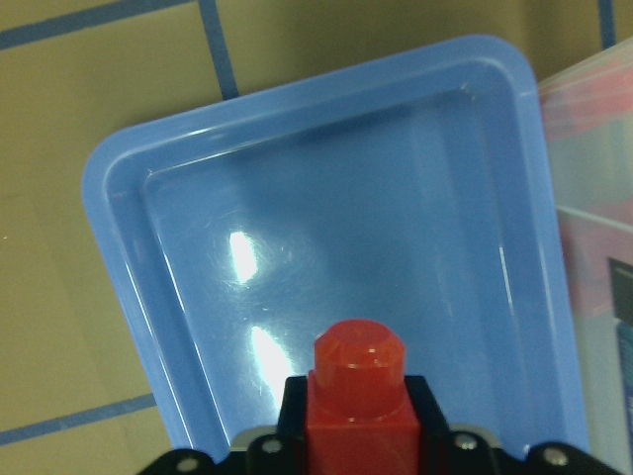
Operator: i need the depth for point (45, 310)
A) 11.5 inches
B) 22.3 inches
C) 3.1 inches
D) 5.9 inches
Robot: A)
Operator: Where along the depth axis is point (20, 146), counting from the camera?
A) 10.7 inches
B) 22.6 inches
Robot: A)
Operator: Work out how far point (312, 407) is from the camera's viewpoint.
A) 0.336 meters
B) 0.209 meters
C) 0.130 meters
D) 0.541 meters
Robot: C)
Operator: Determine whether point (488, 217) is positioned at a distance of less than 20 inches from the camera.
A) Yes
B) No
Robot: A)
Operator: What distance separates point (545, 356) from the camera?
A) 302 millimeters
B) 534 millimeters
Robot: A)
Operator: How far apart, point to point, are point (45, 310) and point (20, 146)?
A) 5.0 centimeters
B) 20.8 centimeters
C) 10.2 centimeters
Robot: C)
